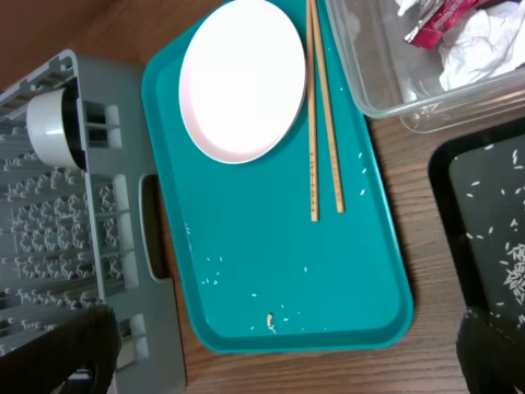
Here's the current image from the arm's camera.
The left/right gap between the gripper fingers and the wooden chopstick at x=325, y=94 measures 3.8 centimeters right.
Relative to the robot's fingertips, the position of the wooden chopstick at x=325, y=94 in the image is higher.
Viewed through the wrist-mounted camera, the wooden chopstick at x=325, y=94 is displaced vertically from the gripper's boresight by 1.3 centimeters up.
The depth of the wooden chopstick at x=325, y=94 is 36.9 centimeters.
